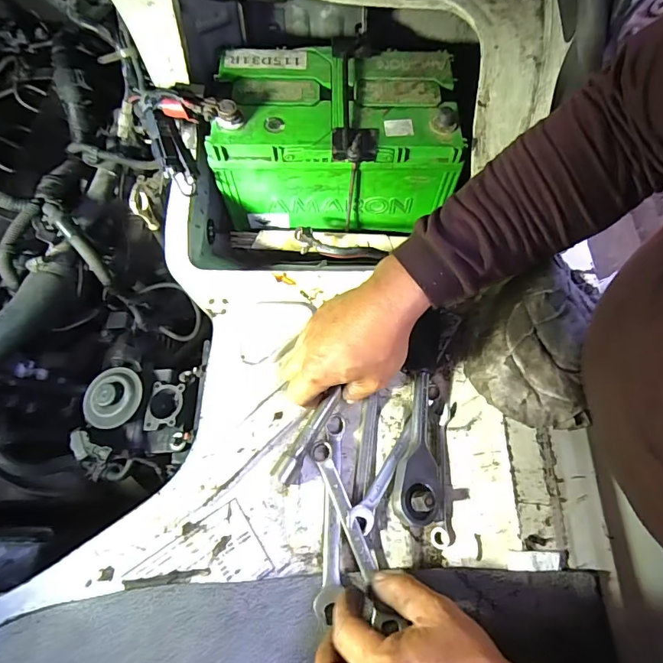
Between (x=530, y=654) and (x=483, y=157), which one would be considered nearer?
(x=530, y=654)

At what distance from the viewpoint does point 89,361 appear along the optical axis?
634mm

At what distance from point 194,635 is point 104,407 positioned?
232mm

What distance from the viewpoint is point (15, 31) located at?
2.080 ft

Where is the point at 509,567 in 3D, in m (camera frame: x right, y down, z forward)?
(0.148, 0.194, 0.374)

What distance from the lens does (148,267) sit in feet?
2.218

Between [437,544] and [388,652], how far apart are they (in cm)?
11.8

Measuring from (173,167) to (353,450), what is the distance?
1.170ft

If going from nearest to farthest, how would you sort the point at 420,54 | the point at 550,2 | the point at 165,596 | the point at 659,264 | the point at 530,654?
1. the point at 659,264
2. the point at 530,654
3. the point at 165,596
4. the point at 550,2
5. the point at 420,54

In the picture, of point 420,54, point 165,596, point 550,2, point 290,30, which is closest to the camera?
point 165,596

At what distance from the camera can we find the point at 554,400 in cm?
41.4

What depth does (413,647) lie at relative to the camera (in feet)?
0.994

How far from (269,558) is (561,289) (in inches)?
14.56

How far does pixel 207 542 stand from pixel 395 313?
25.5cm

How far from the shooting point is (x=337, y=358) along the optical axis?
1.237 feet

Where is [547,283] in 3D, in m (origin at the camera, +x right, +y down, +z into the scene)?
(0.216, -0.048, 0.435)

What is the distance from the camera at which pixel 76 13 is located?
0.481m

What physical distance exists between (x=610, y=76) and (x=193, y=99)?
399 millimetres

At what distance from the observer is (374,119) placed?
511mm

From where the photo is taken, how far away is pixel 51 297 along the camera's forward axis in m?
0.502

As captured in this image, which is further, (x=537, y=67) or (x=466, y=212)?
(x=537, y=67)

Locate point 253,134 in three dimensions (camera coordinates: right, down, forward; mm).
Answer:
(-86, -221, 500)

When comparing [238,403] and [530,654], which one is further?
[238,403]
